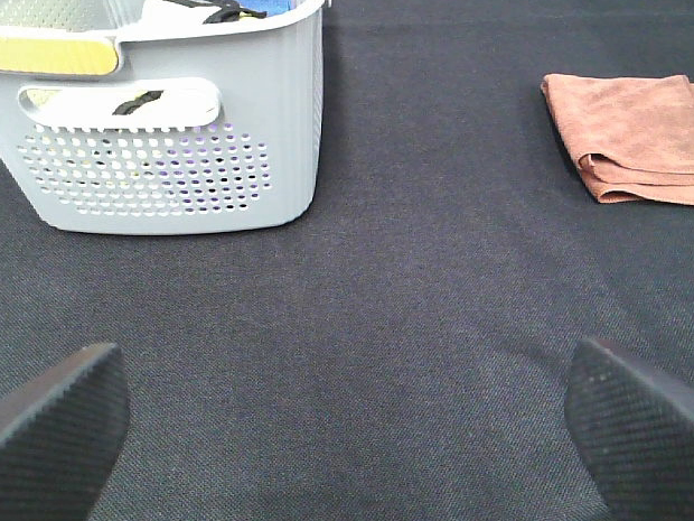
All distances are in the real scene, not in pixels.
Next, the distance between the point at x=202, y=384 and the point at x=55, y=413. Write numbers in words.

eleven inches

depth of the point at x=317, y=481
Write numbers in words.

thirteen inches

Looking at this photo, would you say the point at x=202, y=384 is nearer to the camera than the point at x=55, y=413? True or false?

false

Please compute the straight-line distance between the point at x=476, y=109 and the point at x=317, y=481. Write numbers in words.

fifteen inches

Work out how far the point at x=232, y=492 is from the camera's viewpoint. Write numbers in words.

thirteen inches

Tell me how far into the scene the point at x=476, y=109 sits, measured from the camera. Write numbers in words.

twenty-two inches

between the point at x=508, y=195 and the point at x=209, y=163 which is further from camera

the point at x=508, y=195

